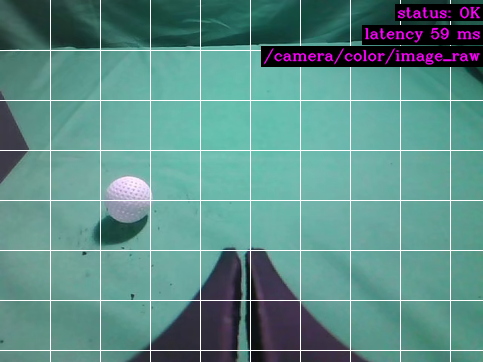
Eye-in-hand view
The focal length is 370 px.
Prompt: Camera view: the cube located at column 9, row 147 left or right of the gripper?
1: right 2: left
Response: 2

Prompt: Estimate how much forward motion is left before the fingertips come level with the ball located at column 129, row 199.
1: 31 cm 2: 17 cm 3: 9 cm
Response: 2

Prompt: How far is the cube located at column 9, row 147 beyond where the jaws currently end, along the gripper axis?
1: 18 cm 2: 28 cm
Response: 2

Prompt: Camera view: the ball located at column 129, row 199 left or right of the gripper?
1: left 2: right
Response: 1

